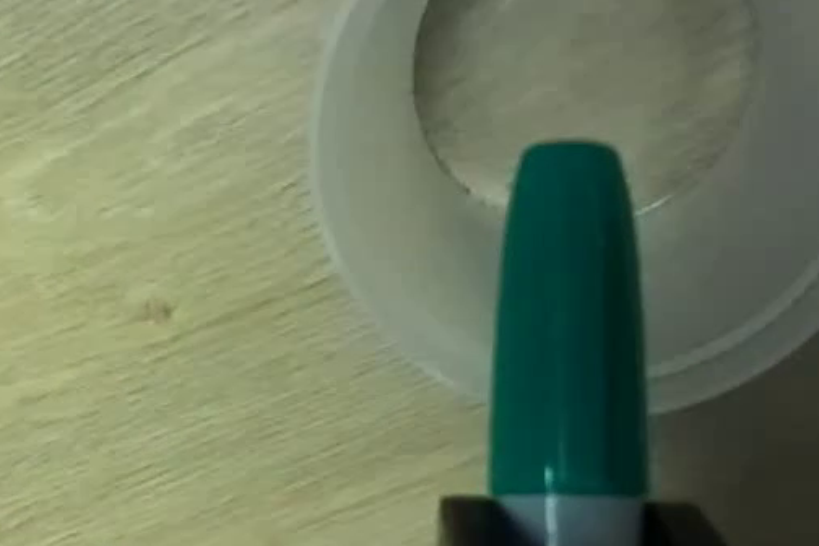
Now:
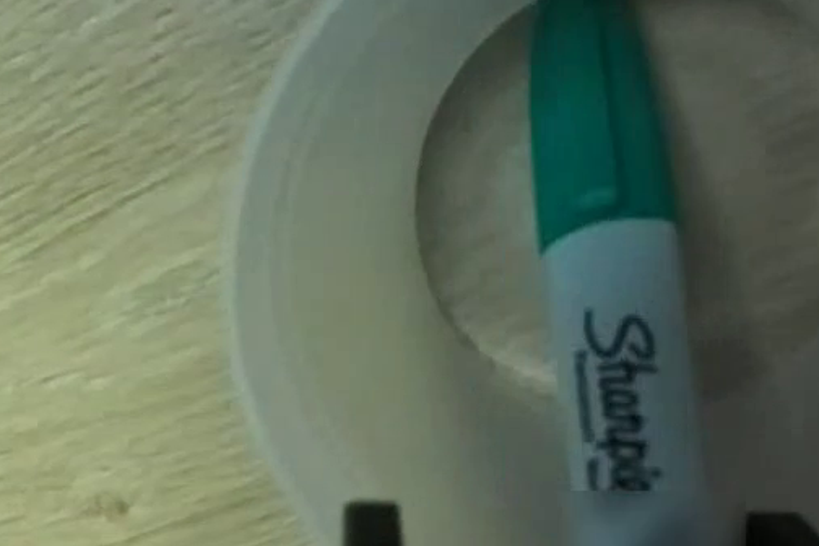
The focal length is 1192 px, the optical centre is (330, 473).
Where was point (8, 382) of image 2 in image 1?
[71, 214]
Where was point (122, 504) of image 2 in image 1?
[167, 309]
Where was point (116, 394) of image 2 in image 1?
[160, 220]
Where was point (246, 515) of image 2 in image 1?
[267, 313]
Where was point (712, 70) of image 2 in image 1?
out of view
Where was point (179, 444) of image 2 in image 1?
[213, 258]
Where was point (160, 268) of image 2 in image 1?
[194, 116]
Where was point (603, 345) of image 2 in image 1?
hidden
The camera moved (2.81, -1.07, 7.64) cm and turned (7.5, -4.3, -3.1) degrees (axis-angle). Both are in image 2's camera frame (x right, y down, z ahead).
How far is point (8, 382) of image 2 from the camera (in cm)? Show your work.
Match in image 1: (71, 214)
Lens distortion: small
With the camera's turn undone = (71, 214) rotated by (-7.5, 4.3, 3.1) degrees = (177, 365)
Disparity in x = 177 - 8 = 169 px
Pixels from centre = 177 - 330 = -153 px
Depth = (focal length * move right - pixels from centre * move ahead) / disparity = (1192 * 2.81 - (-153) * 7.64) / 169 = (3349.52 - (-1168.92)) / 169 = 4518.44 / 169 = 26.7 cm
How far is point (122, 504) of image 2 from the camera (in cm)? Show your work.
Match in image 1: (167, 309)
Lens distortion: small
With the camera's turn undone = (167, 309) rotated by (-7.5, 4.3, 3.1) degrees = (263, 461)
Disparity in x = 263 - 122 = 141 px
Pixels from centre = 263 - 330 = -67 px
Depth = (focal length * move right - pixels from centre * move ahead) / disparity = (1192 * 2.81 - (-67) * 7.64) / 141 = (3349.52 - (-511.88)) / 141 = 3861.4 / 141 = 27.4 cm
